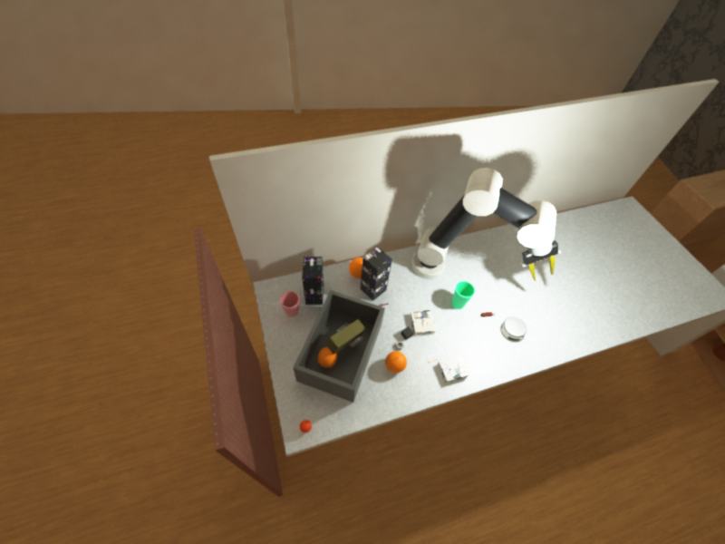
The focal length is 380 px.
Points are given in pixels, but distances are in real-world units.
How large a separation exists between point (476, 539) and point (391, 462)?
0.461 m

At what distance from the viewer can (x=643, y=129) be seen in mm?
1526

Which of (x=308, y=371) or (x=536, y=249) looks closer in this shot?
(x=308, y=371)

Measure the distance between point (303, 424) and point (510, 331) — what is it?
0.780 metres

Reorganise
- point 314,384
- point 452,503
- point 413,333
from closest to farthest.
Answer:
1. point 314,384
2. point 413,333
3. point 452,503

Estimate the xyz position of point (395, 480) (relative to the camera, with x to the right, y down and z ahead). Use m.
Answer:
(0.152, 0.961, 1.747)

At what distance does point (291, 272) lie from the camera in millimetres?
1551

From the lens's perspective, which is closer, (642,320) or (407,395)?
(407,395)

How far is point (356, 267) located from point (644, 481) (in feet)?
5.671

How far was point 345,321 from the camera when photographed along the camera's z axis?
4.537 ft

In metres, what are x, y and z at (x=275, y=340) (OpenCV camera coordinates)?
(-0.303, 0.239, 1.329)

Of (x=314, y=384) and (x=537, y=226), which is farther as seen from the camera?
(x=314, y=384)

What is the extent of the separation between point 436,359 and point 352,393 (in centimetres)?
33.5

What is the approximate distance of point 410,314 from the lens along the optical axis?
1408 millimetres

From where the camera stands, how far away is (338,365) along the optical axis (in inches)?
50.56

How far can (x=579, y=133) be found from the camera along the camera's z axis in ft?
4.675

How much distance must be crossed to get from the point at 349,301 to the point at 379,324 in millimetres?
135

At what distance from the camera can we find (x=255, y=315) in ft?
7.214

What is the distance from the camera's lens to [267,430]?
1.696 metres

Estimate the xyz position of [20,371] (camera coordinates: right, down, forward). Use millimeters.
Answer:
(-1754, 509, 1948)

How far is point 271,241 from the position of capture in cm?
136.7

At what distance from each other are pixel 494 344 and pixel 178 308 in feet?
5.744

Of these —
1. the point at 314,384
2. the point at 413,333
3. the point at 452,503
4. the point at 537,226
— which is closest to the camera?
the point at 537,226
